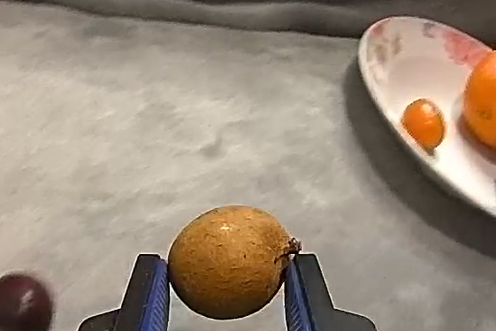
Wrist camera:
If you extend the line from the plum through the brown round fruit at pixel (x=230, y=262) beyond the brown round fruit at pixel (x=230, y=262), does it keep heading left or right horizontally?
right
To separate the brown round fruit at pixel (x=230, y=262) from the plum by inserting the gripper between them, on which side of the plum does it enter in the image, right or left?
right
